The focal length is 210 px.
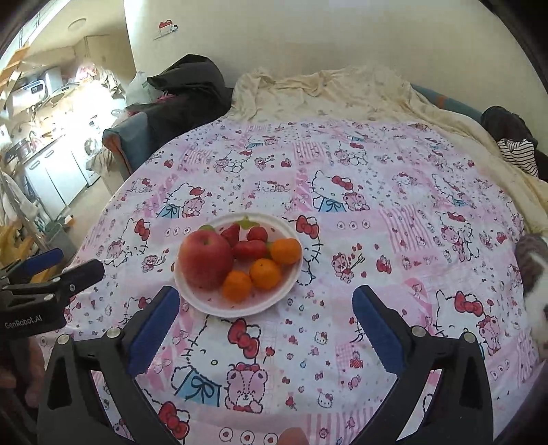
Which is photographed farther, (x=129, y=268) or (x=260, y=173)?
(x=260, y=173)

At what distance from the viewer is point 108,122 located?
6.905 feet

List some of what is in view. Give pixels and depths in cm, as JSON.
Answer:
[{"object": "plate", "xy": [206, 301], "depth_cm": 27.7}, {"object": "apple", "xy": [206, 258], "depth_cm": 26.9}, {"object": "strawberries", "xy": [250, 248], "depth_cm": 29.9}]

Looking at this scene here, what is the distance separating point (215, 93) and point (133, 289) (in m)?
1.143

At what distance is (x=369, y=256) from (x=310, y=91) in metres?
1.248

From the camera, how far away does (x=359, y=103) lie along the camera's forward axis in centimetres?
98.8

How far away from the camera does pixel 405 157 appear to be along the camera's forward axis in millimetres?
488

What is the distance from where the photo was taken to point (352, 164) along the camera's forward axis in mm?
477

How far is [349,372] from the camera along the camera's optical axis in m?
0.176

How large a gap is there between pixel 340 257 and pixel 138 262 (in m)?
0.344

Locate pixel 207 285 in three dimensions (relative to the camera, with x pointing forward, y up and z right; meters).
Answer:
(0.285, -0.083, -0.082)

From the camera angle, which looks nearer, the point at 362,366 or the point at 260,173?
the point at 362,366

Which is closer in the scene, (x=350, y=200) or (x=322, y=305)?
(x=322, y=305)

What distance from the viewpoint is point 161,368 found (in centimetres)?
18.8

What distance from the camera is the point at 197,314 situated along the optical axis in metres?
0.267

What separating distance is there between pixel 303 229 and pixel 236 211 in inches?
4.97

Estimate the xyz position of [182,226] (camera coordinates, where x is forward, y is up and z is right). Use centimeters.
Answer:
(38.3, 0.2, -15.9)

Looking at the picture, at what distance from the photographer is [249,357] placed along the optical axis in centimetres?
21.1
